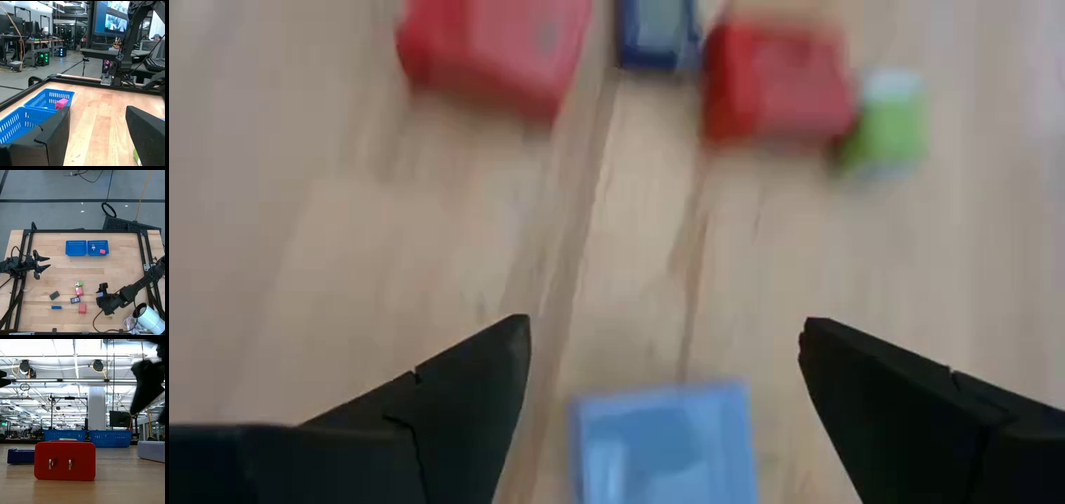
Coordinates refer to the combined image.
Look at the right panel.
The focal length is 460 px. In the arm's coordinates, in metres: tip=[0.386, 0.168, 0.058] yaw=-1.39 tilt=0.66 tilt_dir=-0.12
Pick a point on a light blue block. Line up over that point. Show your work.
Light blue block: pixel (661, 441)
Spot straight below the gripper: (613, 348)
Gap right in the image ≈ 0.010 m
Gap up in the image ≈ -0.029 m
Image right, in the arm's axes = (cos(yaw), sin(yaw)) = (cos(-1.39), sin(-1.39)) = (0.180, -0.984)
Image up, in the arm's axes = (-sin(yaw), cos(yaw)) = (0.984, 0.180)
Move = gap right × image right + gap up × image up = 0.010 × (0.180, -0.984) + (-0.029) × (0.984, 0.180) = (-0.027, -0.015) m
Target = tip + move = (0.386, 0.168) + (-0.027, -0.015) = (0.359, 0.153) m
Distance to move = √((-0.027)² + (-0.015)²) = 0.031 m
Lined up to begin with (within 0.02 m)? 0.031 ≥ 0.02, so no
